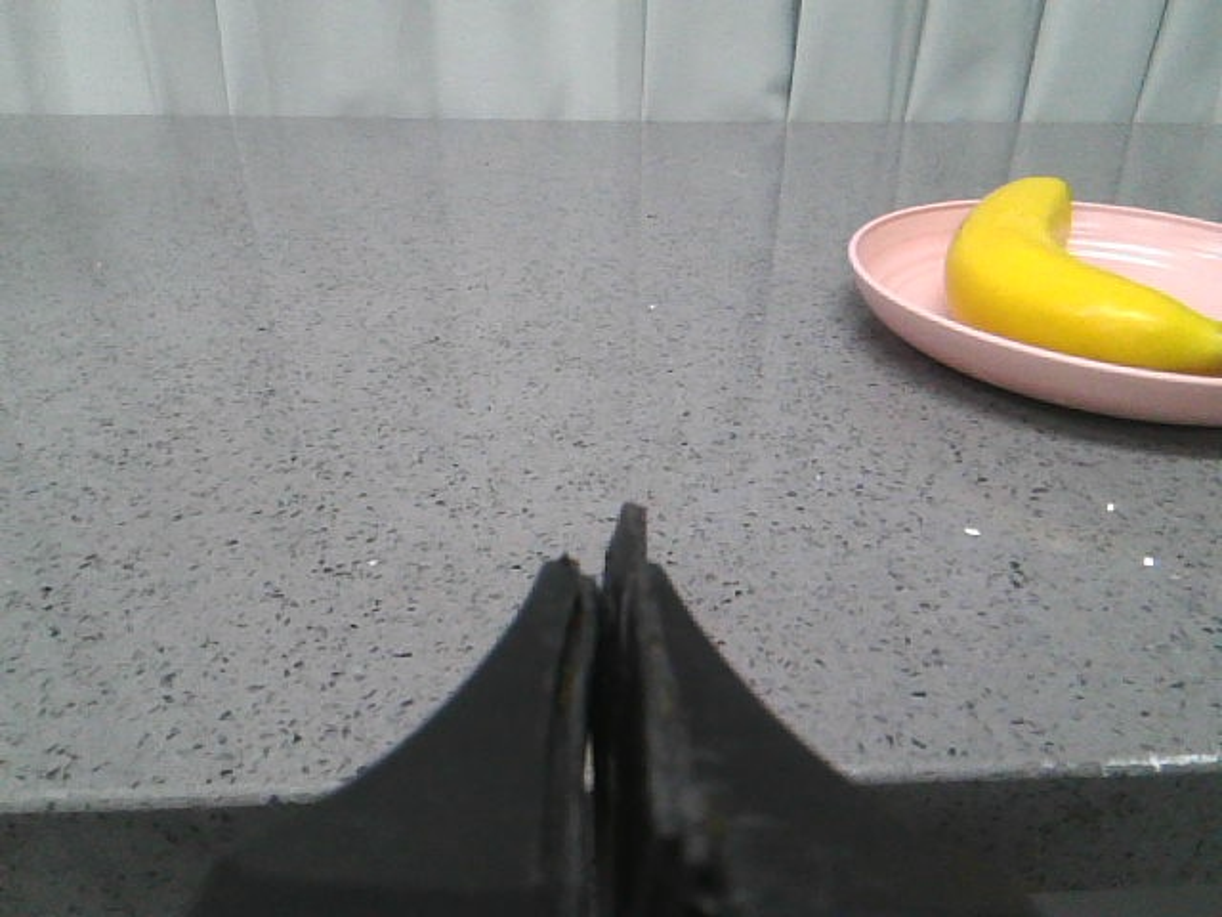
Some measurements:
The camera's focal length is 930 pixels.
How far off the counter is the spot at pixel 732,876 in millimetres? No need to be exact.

97 mm

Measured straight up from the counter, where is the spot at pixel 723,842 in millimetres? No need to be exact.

96 mm

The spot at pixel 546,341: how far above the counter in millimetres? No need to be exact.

0 mm

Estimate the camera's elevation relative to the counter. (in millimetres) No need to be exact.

148 mm

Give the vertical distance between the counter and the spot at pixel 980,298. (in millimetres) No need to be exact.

29 mm

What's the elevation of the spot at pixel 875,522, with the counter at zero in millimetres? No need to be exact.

0 mm

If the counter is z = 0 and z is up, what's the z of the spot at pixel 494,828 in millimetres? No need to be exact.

96 mm

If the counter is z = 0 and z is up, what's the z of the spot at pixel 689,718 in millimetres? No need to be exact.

89 mm

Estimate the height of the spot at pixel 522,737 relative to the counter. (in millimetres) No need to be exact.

90 mm

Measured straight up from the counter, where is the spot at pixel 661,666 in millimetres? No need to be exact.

85 mm

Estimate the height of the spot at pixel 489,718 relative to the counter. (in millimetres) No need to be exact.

89 mm

